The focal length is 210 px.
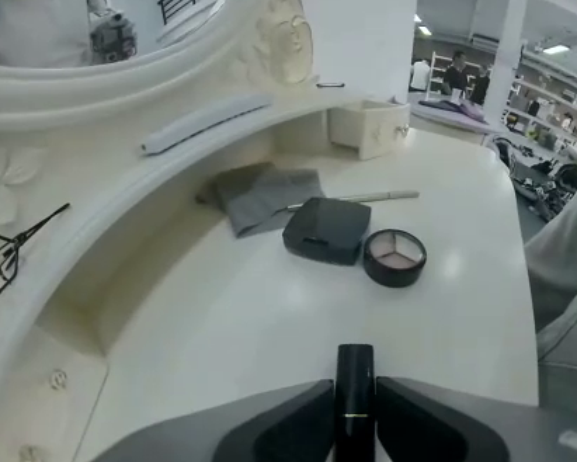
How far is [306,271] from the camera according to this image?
0.171 meters

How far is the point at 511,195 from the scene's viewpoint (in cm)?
21.3

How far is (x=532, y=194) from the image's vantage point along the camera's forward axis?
1.210 m

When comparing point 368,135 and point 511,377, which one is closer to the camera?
point 511,377

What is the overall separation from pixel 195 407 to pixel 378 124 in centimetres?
38.9

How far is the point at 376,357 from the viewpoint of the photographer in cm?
10.6

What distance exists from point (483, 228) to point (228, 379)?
0.912 ft

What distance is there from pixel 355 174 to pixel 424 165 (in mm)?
126

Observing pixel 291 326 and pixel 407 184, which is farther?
pixel 407 184

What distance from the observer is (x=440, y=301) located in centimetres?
12.3

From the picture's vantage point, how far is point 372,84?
0.790 metres

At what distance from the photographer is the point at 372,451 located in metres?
0.062

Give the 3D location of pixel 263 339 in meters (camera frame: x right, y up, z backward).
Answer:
(-0.020, -0.071, -0.134)

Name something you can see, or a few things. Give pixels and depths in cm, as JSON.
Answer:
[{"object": "round open compact", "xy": [393, 257], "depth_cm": 14.4}, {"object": "lipstick", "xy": [354, 443], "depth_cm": 6.8}, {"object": "dark flat case", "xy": [327, 229], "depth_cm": 17.6}]

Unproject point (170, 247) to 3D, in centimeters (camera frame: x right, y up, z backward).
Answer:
(-13.1, -1.4, -23.5)

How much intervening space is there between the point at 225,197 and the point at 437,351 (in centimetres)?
26.1

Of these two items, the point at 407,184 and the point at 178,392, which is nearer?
the point at 178,392

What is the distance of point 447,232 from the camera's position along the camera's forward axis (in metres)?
0.176
